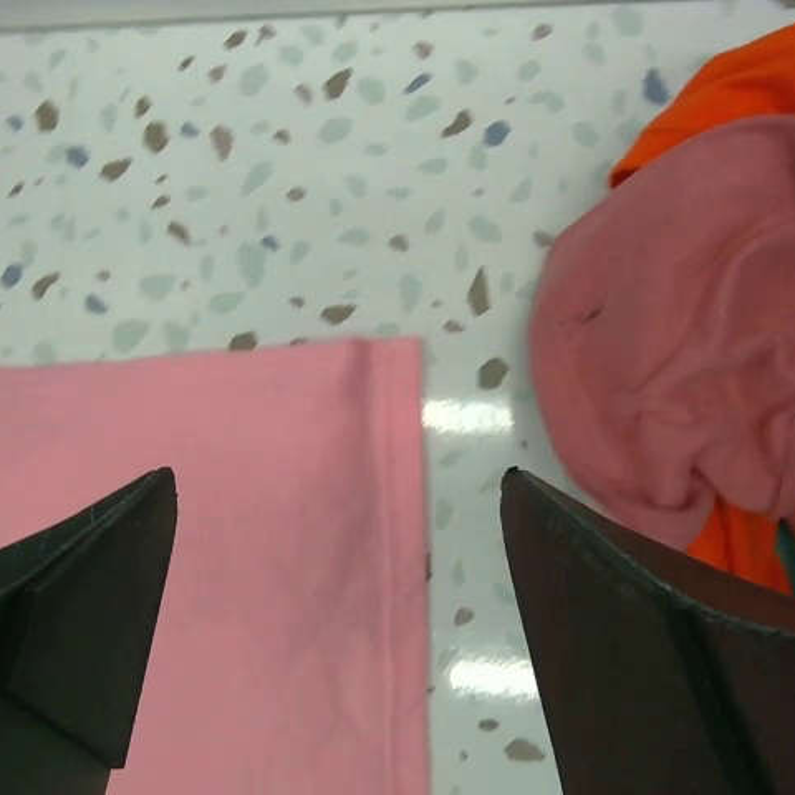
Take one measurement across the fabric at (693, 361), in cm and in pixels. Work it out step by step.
Real size ≈ 16.3 cm
Endpoints: (693, 138), (693, 537)
Size in pixels = 537 - 138 = 399 px
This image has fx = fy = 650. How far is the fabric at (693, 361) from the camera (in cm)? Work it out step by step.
Depth = focal length × real size / size in pixels = 650 × 16.3 / 399 = 26.6 cm
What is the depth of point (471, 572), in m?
0.350
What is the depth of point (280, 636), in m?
0.358
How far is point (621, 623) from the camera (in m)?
0.085
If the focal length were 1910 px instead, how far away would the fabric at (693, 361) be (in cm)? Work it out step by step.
Depth = focal length × real size / size in pixels = 1910 × 16.3 / 399 = 78.0 cm
